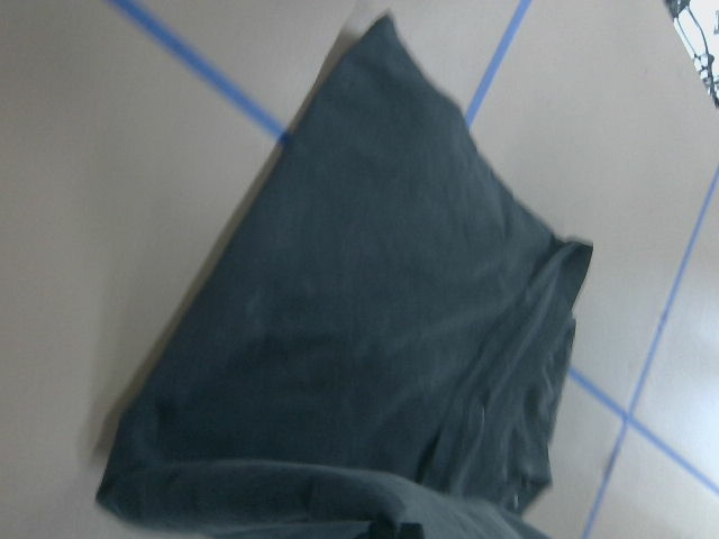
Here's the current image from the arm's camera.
More than 20cm between the camera and the surface at (513, 217)? -> Yes.
Let me know the depth of the surface at (602, 81). -> 51.9cm.
Pick the nearer of the surface at (419, 185) and the surface at (285, 45). -> The surface at (285, 45).
Depth-wise, the surface at (442, 326) or the surface at (128, 423): which comes first? -> The surface at (128, 423).
